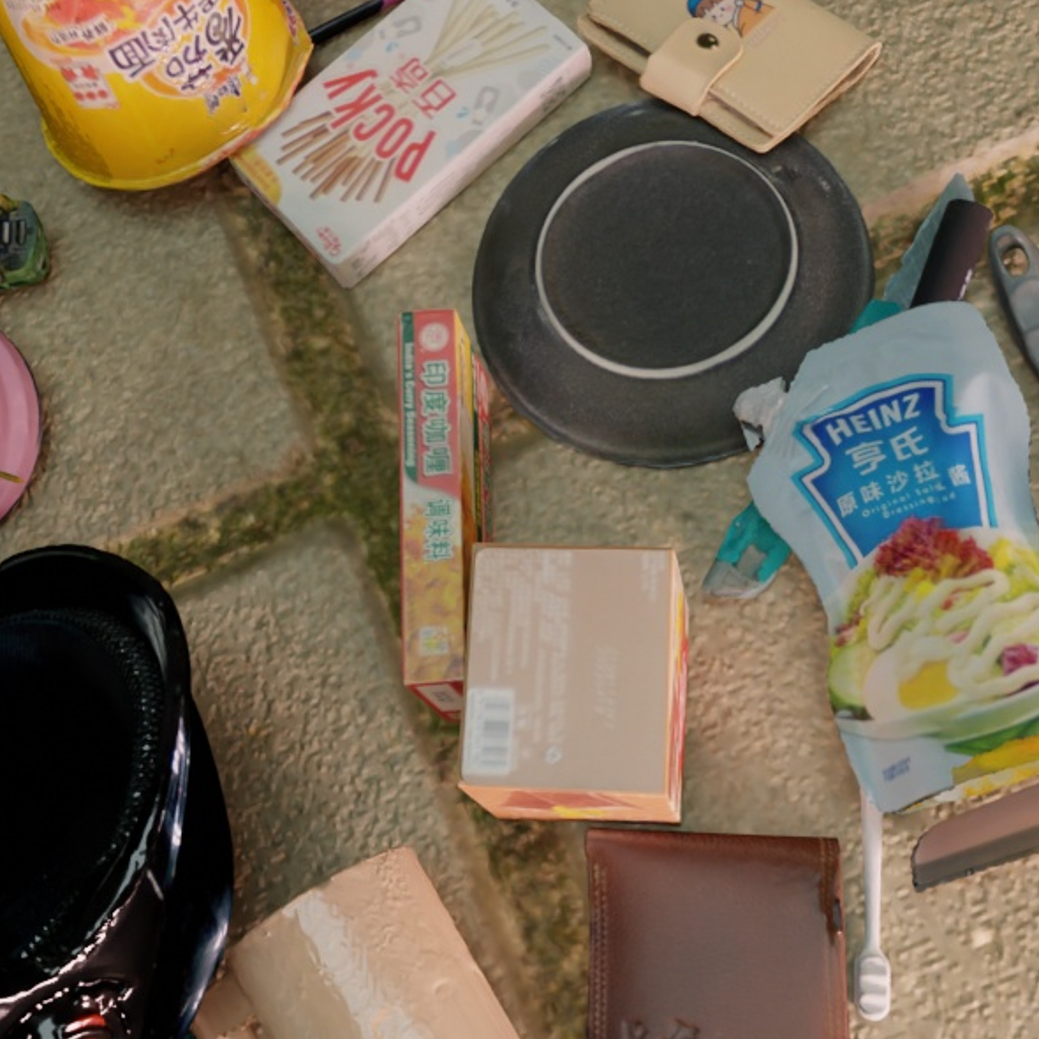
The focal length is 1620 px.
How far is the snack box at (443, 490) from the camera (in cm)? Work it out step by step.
Edges: (443, 308), (443, 719)
Physical span: about 17.0 cm
Span in the image = 719 - 308 = 411 px
Depth = focal length * physical span / span in the image = 1620 * 17.0 / 411 = 67.0 cm
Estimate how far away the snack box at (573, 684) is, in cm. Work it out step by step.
Edges: (573, 547), (573, 820)
Physical span: about 10.6 cm
Span in the image = 820 - 547 = 273 px
Depth = focal length * physical span / span in the image = 1620 * 10.6 / 273 = 62.9 cm
